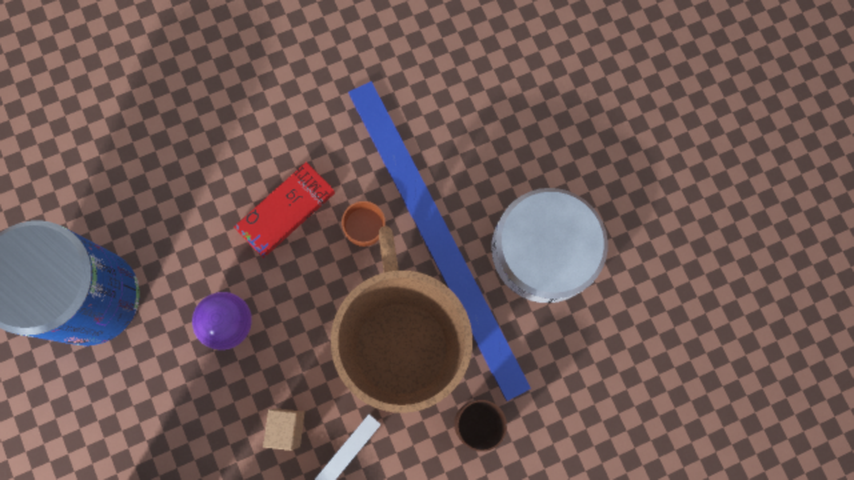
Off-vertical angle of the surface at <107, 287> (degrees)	0°
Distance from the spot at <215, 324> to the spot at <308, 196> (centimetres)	12.2 cm
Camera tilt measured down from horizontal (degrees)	79°
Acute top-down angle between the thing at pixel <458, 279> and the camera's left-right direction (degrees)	63°
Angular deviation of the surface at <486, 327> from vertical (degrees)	90°
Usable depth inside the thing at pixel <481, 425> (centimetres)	4.6 cm
